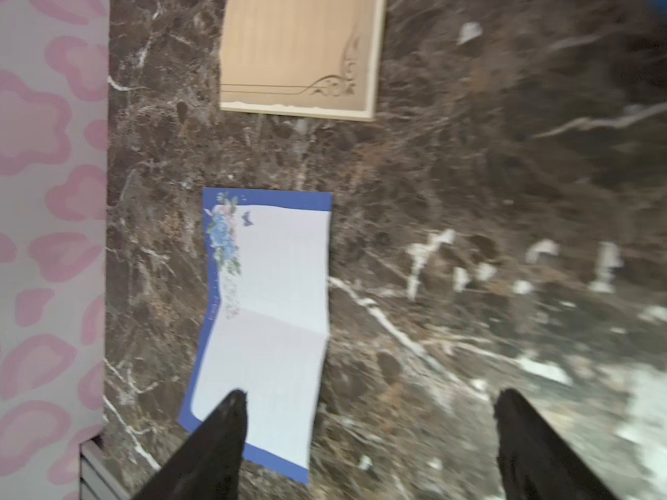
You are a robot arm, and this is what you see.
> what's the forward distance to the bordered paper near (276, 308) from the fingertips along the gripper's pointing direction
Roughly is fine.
~128mm.
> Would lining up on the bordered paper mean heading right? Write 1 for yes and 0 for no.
0
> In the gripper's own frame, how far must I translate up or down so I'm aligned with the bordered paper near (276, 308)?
Down by 78mm.
